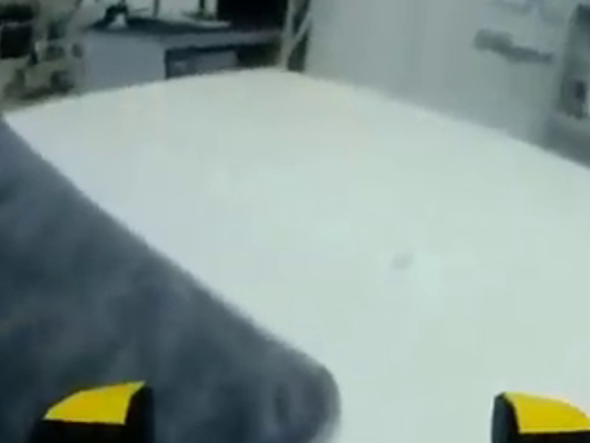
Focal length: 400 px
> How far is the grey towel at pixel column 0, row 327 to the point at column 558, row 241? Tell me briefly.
About 509 mm.
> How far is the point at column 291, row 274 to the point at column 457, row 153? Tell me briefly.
About 417 mm.
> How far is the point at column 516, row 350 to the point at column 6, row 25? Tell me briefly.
About 5035 mm.
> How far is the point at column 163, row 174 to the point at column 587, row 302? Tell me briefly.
About 441 mm.
